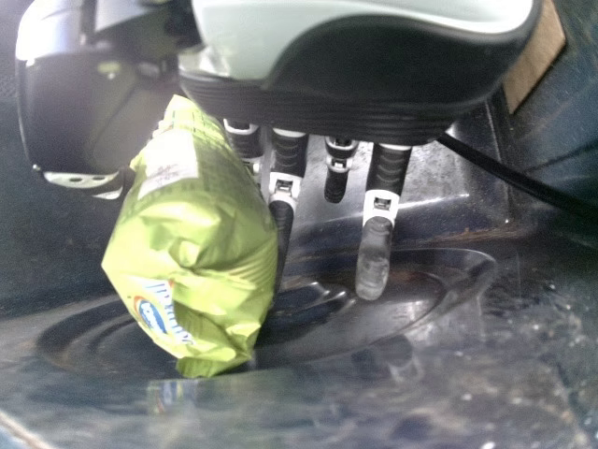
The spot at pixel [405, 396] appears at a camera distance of 0.048 meters.
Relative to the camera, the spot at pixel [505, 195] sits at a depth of 0.259 meters.
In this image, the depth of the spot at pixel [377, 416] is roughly 0.044 meters.
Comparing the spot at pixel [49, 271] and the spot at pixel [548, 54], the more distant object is the spot at pixel [49, 271].
